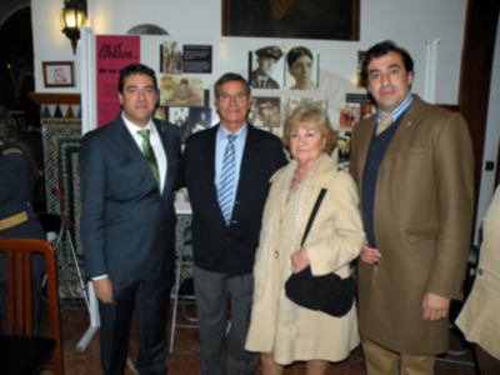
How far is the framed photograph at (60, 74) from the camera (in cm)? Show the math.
Edge pixels: (43, 73), (74, 73)
Real size ≈ 25.0 cm
Apparent size = 74 - 43 = 31 px
Focal length ≈ 390 px
Distance from the camera = focal length * real size / apparent size = 390 * 25.0 / 31 = 314.5 cm
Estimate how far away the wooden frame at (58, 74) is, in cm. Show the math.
Edge pixels: (43, 74), (74, 74)
Real size ≈ 24.9 cm
Apparent size = 74 - 43 = 31 px
Distance from the camera = focal length * real size / apparent size = 390 * 24.9 / 31 = 313.3 cm
